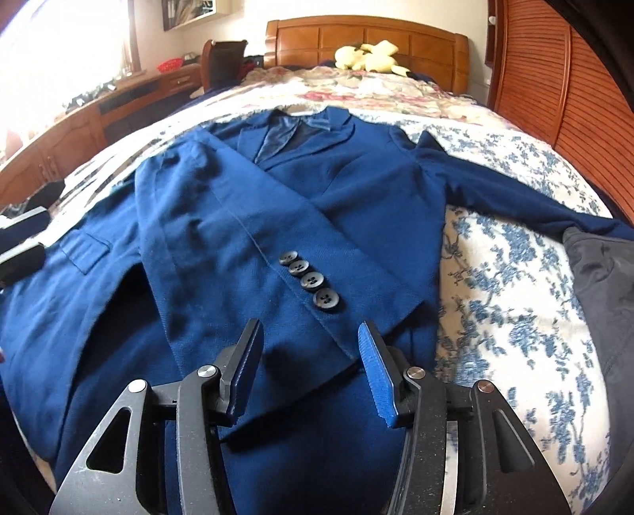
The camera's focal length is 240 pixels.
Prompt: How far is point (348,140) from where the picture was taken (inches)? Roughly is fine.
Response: Point (348,140) sits about 14 in away.

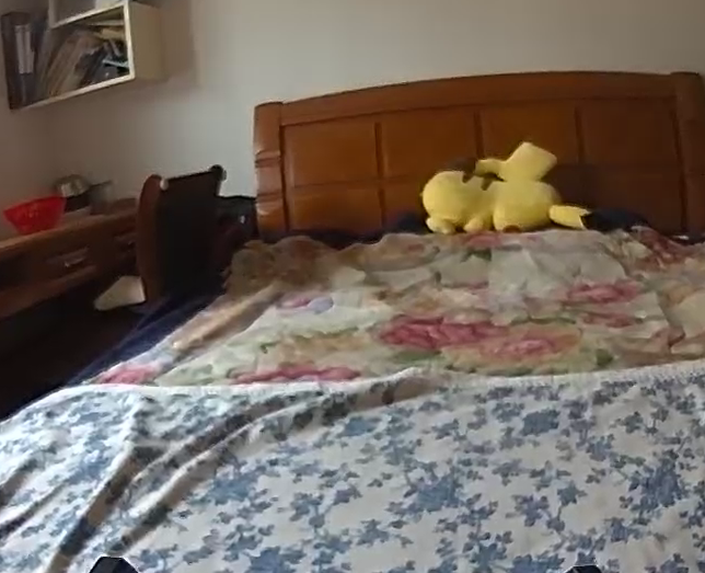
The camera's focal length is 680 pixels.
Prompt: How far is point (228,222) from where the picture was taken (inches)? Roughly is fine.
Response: Point (228,222) sits about 80 in away.

